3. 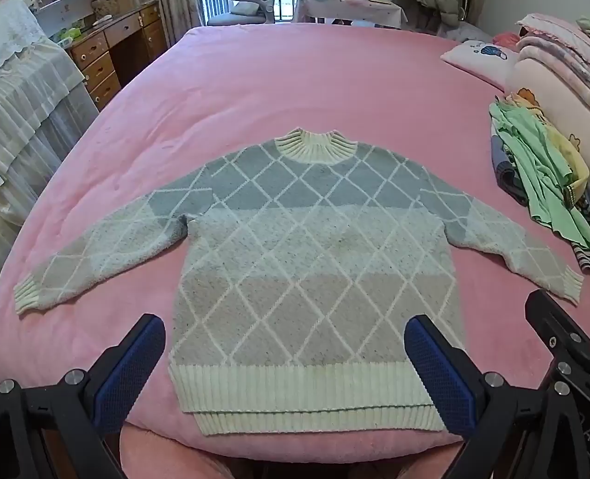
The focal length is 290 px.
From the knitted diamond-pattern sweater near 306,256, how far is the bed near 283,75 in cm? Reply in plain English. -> It's about 66 centimeters.
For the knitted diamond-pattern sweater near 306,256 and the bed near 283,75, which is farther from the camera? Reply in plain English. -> The bed sits farther back.
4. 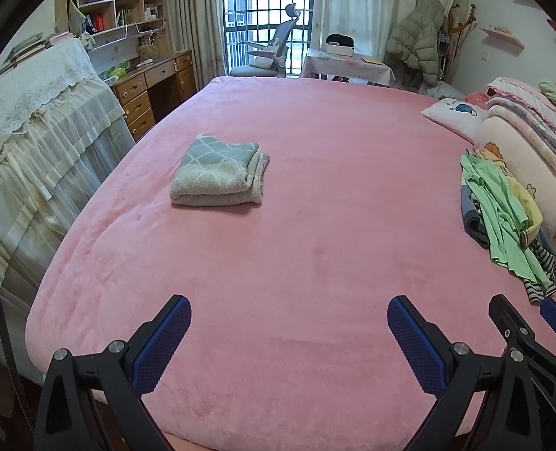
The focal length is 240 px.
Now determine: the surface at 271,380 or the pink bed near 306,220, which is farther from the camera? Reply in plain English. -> The pink bed near 306,220 is further away.
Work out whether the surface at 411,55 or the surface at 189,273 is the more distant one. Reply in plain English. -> Farther: the surface at 411,55
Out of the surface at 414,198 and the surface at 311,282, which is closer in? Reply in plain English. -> The surface at 311,282 is in front.
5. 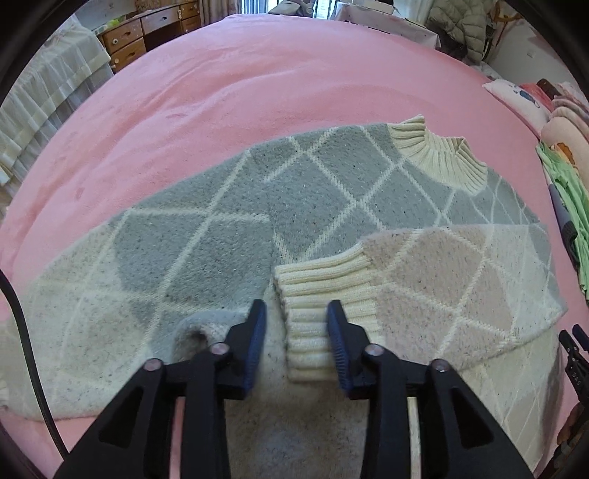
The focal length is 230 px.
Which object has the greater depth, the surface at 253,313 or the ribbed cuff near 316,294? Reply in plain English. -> The ribbed cuff near 316,294 is farther.
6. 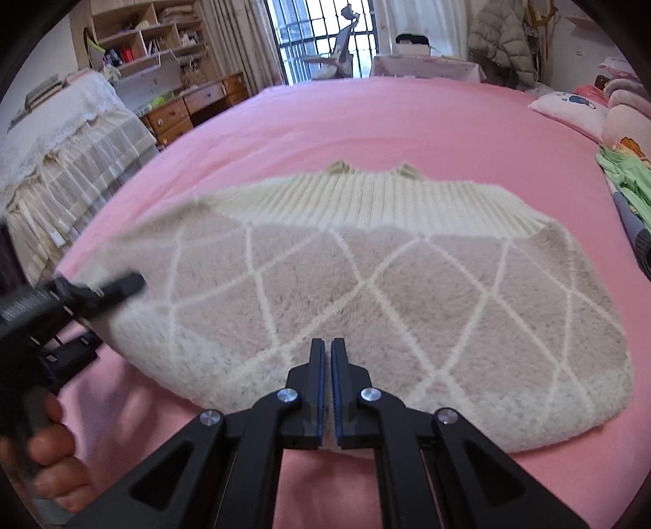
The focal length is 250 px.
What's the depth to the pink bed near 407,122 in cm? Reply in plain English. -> About 42 centimeters from the camera.
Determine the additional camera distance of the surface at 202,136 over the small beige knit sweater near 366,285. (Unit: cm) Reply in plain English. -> 43 centimeters.
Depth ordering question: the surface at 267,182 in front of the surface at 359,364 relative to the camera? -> no
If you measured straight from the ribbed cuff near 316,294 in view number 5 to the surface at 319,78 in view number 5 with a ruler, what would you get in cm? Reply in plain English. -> It comes to 34 centimeters.
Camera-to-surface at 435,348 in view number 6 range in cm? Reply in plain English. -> Around 12 centimeters.
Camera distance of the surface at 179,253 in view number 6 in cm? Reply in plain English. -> Depth: 21 centimeters.
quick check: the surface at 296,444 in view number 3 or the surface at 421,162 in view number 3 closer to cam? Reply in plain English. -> Should be the surface at 296,444 in view number 3.
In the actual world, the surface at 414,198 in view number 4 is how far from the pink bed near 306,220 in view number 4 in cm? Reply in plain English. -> Straight line: 34 centimeters.
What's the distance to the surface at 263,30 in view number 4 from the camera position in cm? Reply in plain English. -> About 185 centimeters from the camera.
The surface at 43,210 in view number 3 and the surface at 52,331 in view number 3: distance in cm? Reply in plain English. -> I get 31 centimeters.
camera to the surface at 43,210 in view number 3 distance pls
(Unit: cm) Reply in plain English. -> Around 47 centimeters.
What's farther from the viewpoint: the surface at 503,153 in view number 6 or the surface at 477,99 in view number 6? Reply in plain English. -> It's the surface at 477,99 in view number 6.
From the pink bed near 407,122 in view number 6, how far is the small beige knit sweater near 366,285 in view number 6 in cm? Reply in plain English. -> Somewhere around 45 centimeters.
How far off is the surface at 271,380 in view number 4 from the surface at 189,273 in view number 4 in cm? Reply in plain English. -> I get 25 centimeters.
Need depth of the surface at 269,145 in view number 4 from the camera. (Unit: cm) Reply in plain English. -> That's 74 centimeters.
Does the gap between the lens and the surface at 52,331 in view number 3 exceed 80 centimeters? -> no
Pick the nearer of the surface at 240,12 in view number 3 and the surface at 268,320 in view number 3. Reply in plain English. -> Going with the surface at 268,320 in view number 3.
